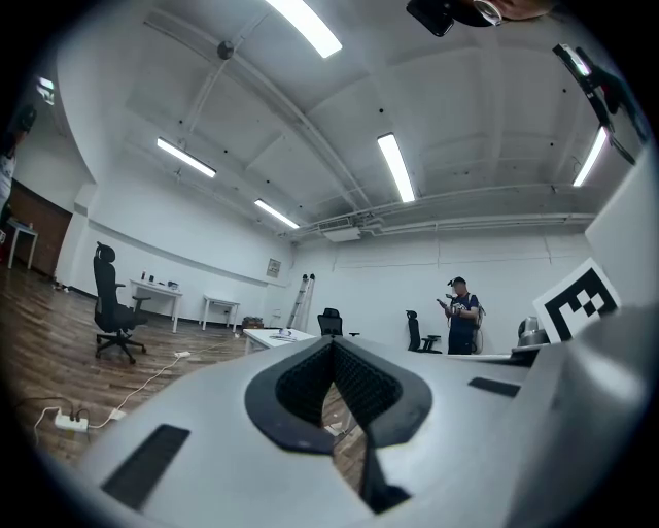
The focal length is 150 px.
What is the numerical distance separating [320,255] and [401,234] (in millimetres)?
2316

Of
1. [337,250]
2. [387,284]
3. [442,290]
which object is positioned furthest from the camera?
[337,250]

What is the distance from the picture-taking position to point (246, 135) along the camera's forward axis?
195.7 centimetres

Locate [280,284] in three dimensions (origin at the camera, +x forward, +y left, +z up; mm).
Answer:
(4811, 1598, -653)

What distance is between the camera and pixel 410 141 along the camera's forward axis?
191.4cm

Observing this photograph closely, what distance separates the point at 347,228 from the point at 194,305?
4033 millimetres

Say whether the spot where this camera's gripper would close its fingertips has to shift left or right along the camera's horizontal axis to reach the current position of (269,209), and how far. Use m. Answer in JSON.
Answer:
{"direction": "left", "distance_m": 1.276}

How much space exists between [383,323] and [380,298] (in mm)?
530

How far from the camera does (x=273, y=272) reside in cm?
462.9

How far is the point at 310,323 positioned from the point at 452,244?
3.89m

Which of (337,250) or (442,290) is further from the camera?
(337,250)

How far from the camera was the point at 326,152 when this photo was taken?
7.546 ft

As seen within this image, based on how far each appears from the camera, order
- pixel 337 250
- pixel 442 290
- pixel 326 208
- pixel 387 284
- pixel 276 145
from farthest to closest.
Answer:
1. pixel 337 250
2. pixel 326 208
3. pixel 387 284
4. pixel 442 290
5. pixel 276 145

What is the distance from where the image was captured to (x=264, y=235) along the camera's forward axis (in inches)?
173.15

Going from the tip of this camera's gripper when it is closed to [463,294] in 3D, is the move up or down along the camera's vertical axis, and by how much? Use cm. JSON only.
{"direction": "down", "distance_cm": 40.4}

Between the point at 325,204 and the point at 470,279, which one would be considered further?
the point at 325,204

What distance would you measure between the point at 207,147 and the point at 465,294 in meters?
4.95

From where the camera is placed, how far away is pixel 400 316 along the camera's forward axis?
2.90 metres

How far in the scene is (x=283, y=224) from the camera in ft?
14.41

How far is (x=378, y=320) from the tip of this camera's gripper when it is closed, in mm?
3366

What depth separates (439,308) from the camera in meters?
2.53

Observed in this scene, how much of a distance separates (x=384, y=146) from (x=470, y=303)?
2.35m

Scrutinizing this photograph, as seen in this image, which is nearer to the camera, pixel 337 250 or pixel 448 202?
pixel 448 202

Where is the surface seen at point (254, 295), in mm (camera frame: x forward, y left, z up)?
(4149, 2168, -910)

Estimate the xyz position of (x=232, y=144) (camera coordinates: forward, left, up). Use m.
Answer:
(2.094, 1.752, 2.120)

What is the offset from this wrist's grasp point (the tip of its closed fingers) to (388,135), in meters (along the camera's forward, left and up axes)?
(1.201, -0.605, 1.407)

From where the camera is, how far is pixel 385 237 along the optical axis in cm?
361.5
